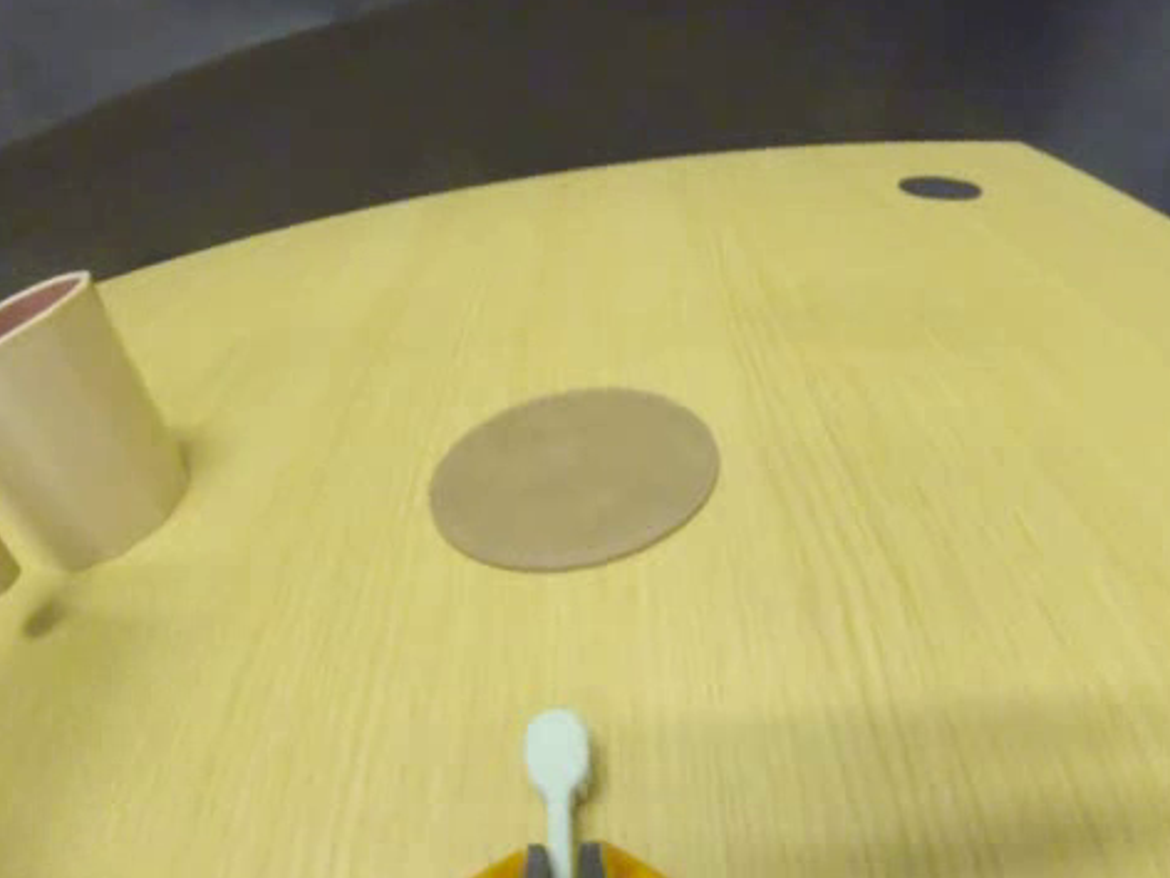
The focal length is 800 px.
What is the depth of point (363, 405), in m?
0.298
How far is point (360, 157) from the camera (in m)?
0.558
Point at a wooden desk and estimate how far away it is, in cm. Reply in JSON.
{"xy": [965, 603], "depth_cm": 17.0}
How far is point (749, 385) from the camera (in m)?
0.262
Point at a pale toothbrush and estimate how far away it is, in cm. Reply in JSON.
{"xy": [556, 770], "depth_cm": 14.4}
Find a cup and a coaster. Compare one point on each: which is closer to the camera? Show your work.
Cup: pixel (48, 425), depth ≈ 20.0 cm
Coaster: pixel (576, 477), depth ≈ 23.3 cm
Comparison: 20.0 < 23.3
Closer: cup
